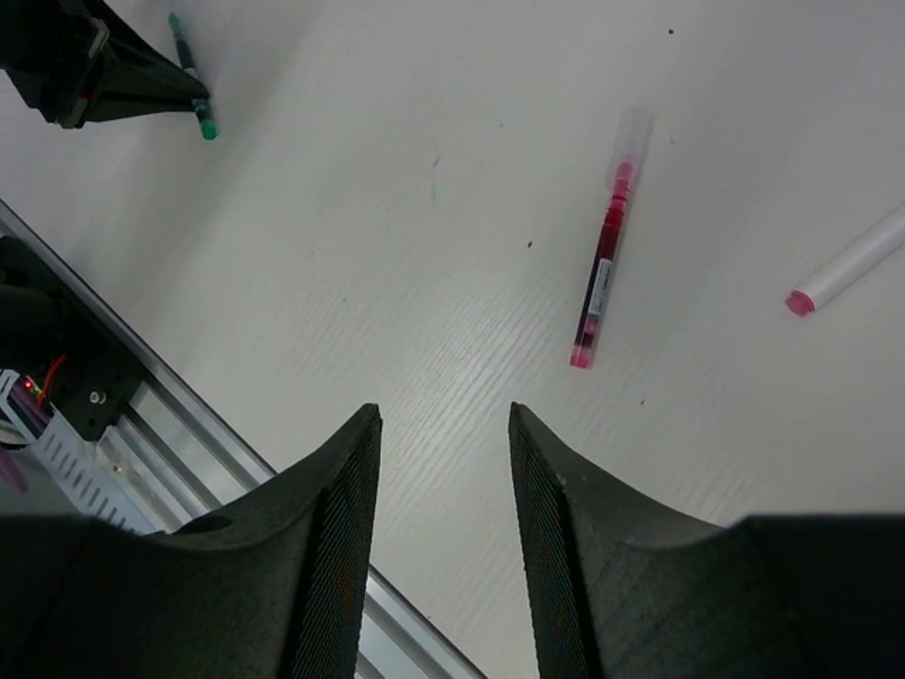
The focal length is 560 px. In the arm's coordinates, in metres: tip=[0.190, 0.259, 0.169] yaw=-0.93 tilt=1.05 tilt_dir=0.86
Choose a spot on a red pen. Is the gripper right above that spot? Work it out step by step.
Red pen: pixel (598, 270)
Spot straight below the gripper: (548, 419)
Error right in the image ≈ 0.030 m
Error up in the image ≈ 0.077 m
Image right, in the arm's axes = (cos(yaw), sin(yaw)) = (cos(-0.93), sin(-0.93)) = (0.598, -0.802)
Image up, in the arm's axes = (-sin(yaw), cos(yaw)) = (0.802, 0.598)
Move = error right · image right + error up · image up = 0.030 · (0.598, -0.802) + 0.077 · (0.802, 0.598) = (0.080, 0.022) m
Target = tip + move = (0.190, 0.259) + (0.080, 0.022) = (0.270, 0.281) m
Distance to move = √(0.080² + 0.022²) = 0.083 m
Lined up (within 0.02 m)? 0.083 ≥ 0.02, so no
